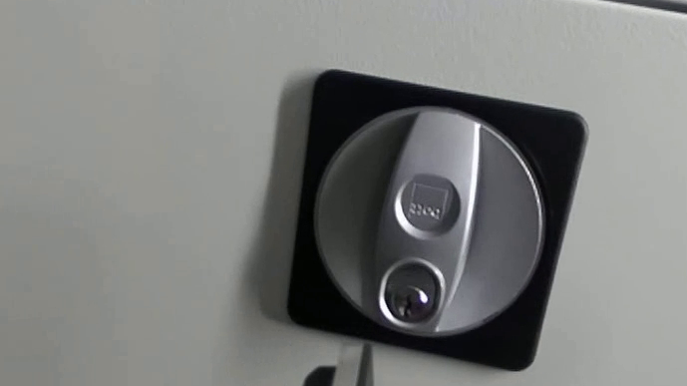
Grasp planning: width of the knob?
About 79 millimeters
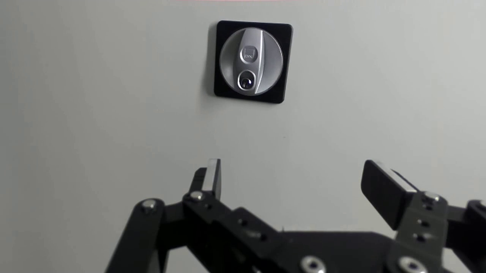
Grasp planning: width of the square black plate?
About 92 millimeters
